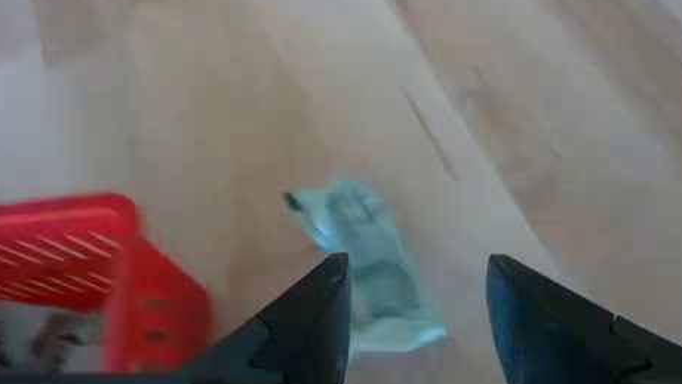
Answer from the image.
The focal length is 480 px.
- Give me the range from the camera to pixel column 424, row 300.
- 12.6 centimetres
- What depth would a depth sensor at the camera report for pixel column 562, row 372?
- 7.0 centimetres
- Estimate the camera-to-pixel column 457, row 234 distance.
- 14.2 centimetres
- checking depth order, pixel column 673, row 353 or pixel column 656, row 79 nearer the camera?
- Pixel column 673, row 353
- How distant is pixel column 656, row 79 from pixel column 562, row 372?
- 11.8 centimetres
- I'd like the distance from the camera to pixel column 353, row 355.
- 13.6 centimetres
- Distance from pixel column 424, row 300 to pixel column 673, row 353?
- 7.0 centimetres
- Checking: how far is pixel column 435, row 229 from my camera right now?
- 14.5 centimetres
